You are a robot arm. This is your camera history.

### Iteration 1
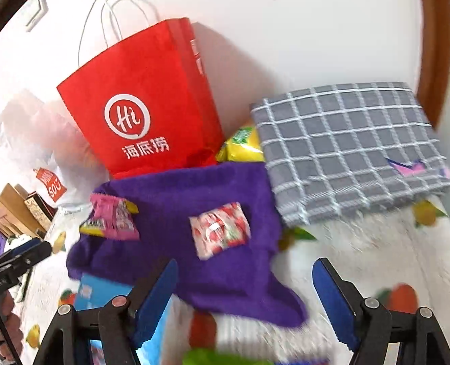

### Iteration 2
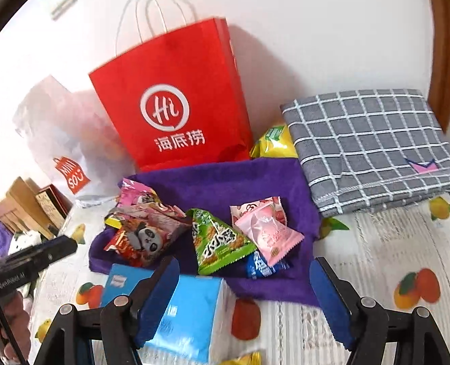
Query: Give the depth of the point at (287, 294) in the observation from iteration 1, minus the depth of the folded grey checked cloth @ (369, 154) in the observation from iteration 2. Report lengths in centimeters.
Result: -9.2 centimeters.
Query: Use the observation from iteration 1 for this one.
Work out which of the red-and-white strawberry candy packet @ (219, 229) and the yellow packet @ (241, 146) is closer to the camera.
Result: The red-and-white strawberry candy packet.
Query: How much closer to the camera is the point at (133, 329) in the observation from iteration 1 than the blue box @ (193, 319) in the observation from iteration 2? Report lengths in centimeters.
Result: 10.2 centimeters.
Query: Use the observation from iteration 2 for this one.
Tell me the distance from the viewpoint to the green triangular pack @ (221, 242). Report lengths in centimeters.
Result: About 22.9 centimeters.
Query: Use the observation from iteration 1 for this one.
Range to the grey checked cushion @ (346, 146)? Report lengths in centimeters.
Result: About 27.9 centimeters.
